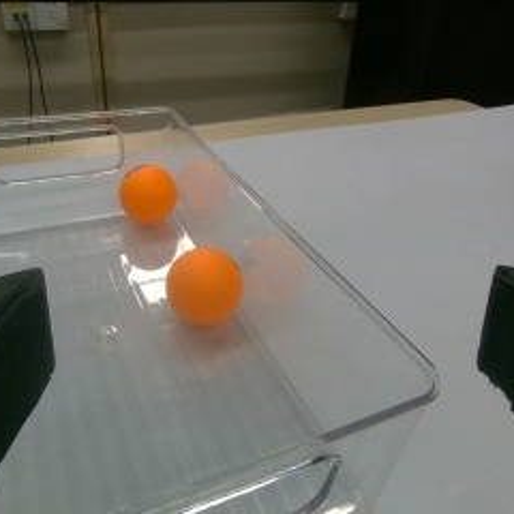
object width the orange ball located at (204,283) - 3.8 cm.
